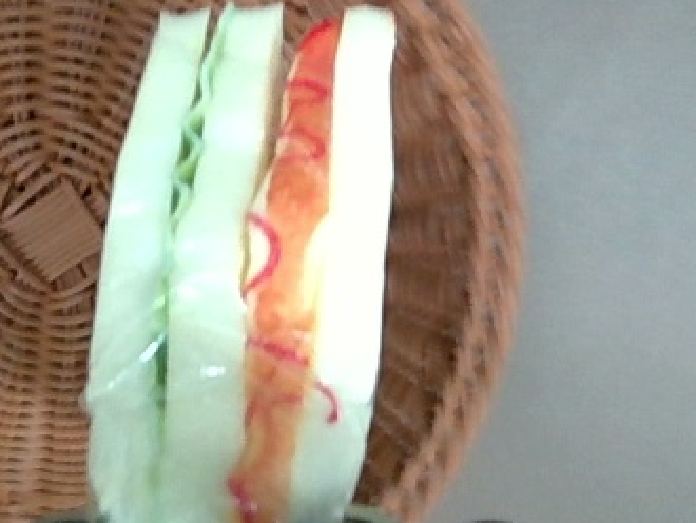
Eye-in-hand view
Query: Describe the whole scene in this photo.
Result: Wrapped white-bread sandwiches, one side with a green filling and the other with an orange filling and red streaks, appear in a brown woven basket. The basket is next to a plain grey surface on the right. The view is close up and slightly blurry.
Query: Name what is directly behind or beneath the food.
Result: A brown woven basket
Query: distance from camera to the sandwich located at column 247, row 319? Measure in mm. Return JSON.
Result: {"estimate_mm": 132}
Query: Say whether pixel column 123, row 5 sits closer to the lens than pixel column 659, row 336 does. Return JSON.
Result: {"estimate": true}
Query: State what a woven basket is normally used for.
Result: It is normally used for holding or carrying things such as food.
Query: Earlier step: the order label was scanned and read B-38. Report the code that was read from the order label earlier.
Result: The order label read B-38.
